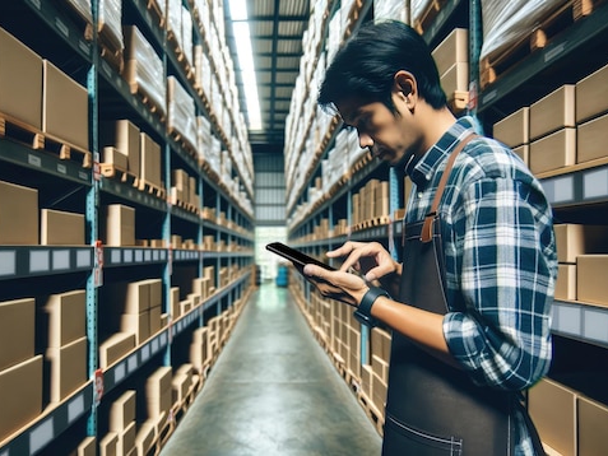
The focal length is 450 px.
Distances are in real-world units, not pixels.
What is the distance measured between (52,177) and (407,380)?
2.48 meters

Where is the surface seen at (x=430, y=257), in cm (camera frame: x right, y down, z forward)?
(32, 8, 111)

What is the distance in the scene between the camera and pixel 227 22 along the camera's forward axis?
1119 cm

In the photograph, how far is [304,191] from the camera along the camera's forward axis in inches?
476

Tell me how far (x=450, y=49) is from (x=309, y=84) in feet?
19.3

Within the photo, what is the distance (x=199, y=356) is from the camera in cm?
558

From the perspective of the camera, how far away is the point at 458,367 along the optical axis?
0.99 metres

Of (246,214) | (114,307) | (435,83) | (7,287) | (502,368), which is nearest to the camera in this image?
(502,368)

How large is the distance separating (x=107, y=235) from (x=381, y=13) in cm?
280

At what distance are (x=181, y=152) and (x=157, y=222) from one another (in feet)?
2.83

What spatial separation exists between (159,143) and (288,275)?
572 inches

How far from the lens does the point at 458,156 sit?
107cm

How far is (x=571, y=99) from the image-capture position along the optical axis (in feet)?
5.67

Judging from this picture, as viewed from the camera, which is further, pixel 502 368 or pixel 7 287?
pixel 7 287

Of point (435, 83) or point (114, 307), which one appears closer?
point (435, 83)

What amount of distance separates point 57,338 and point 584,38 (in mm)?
2660

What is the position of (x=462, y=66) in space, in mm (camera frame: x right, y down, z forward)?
(922, -939, 2557)

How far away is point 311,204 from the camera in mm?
9633

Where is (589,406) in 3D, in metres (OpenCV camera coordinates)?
(1.10, 0.69, 1.65)

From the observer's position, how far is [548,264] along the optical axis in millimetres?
984

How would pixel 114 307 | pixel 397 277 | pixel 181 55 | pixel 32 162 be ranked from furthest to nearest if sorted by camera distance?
1. pixel 181 55
2. pixel 114 307
3. pixel 32 162
4. pixel 397 277

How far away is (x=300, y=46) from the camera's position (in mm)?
13455

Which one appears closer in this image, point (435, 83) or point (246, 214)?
point (435, 83)
